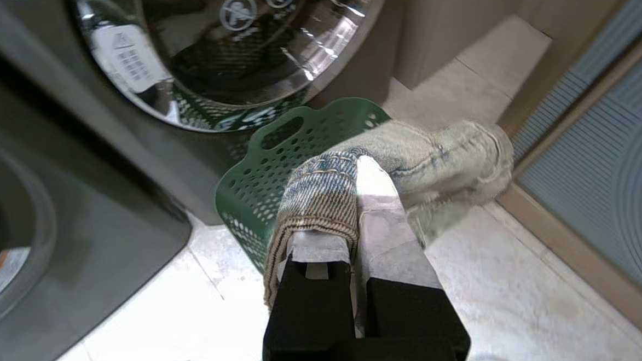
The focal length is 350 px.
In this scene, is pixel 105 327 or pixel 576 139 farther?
pixel 105 327

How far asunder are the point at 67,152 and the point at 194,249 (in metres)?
0.486

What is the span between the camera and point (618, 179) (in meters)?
0.637

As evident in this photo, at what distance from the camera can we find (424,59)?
40.40 inches

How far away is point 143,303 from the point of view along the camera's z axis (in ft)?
2.978

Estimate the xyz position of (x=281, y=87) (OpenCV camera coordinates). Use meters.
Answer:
(-0.075, -0.181, 0.685)

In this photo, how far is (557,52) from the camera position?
1.879 feet

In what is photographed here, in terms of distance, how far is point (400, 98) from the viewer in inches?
43.82

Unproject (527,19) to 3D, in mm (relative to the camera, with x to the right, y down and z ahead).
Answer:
(700, -543, 1202)

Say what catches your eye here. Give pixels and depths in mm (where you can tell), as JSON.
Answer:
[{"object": "basket", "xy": [269, 169], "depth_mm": 767}, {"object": "laundry", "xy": [444, 149]}]

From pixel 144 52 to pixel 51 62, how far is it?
0.332ft

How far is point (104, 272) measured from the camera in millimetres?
745

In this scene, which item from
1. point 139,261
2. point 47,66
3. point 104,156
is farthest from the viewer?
point 139,261

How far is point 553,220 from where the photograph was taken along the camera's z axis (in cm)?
83.1

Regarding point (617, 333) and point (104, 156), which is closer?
point (104, 156)

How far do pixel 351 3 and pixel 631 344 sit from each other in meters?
0.973

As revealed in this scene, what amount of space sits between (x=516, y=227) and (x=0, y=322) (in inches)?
44.71

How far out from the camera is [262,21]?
1.821 feet
